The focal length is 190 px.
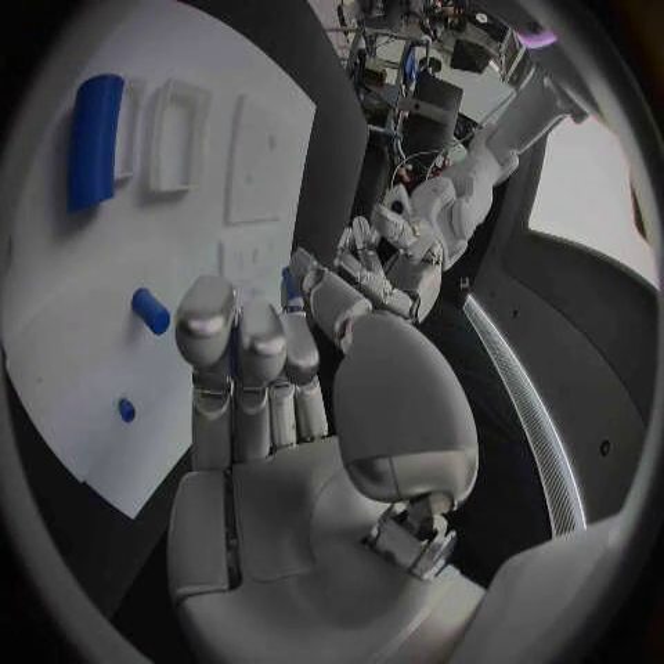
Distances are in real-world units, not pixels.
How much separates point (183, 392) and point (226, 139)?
0.743ft

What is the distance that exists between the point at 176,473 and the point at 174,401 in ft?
0.370

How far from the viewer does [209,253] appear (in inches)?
6.48

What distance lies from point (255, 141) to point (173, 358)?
0.205 m

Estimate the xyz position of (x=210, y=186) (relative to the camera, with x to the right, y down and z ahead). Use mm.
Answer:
(-109, -110, 136)

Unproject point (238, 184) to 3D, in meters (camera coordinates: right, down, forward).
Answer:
(-0.093, -0.123, 0.161)

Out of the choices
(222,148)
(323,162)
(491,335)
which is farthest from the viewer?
(491,335)

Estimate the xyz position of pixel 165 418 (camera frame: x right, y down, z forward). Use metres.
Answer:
(-0.188, 0.082, 0.159)

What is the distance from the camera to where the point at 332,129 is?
0.301 meters

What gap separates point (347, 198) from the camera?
569mm

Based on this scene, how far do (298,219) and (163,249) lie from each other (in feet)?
0.846

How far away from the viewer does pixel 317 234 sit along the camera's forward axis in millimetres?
443

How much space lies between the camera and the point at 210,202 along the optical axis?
0.144 meters

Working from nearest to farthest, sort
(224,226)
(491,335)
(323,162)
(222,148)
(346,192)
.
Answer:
(222,148), (224,226), (323,162), (346,192), (491,335)

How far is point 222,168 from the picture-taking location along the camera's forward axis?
138 mm

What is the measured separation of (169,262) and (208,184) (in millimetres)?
67

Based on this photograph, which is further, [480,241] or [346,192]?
[480,241]

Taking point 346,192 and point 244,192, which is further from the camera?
point 346,192

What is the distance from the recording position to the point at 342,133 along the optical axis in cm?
34.5

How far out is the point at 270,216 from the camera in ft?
0.772

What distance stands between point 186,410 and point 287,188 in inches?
11.27

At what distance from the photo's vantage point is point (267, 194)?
0.692ft

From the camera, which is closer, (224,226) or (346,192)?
(224,226)
